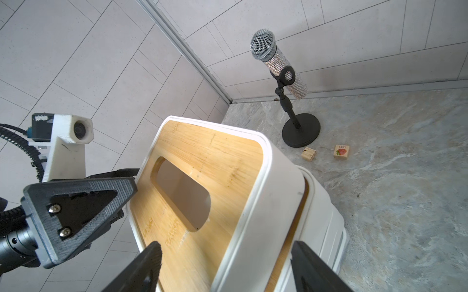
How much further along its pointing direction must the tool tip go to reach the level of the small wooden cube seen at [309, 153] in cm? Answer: 36.2 cm
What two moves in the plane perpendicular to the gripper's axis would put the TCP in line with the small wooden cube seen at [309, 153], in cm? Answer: 23.5 cm to the right; 12.0 cm down
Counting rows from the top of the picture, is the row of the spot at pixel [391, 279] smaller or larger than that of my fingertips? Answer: larger
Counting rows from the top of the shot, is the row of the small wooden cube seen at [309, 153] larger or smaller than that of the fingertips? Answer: smaller
